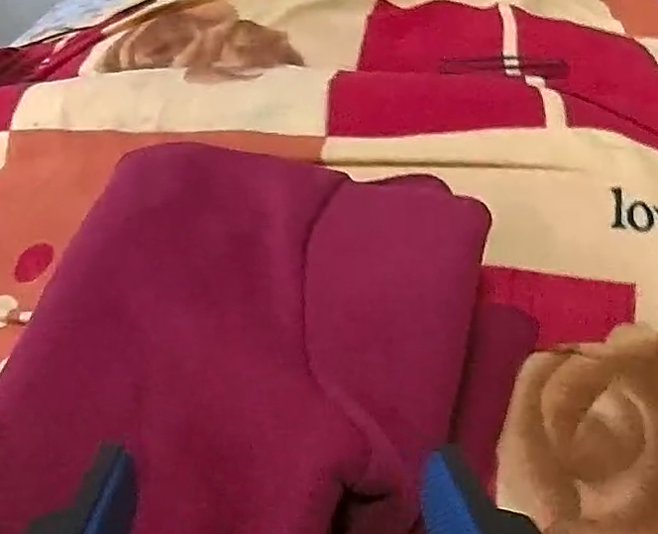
Input: Distance of the garment at x=256, y=391 from the lens? Tell me briefly.
Output: Somewhere near 0.197 m.
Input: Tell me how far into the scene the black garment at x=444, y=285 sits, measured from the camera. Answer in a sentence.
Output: I can't tell, because I don't see any black garment.
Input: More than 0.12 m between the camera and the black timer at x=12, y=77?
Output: This image doesn't seem to have a black timer in it.
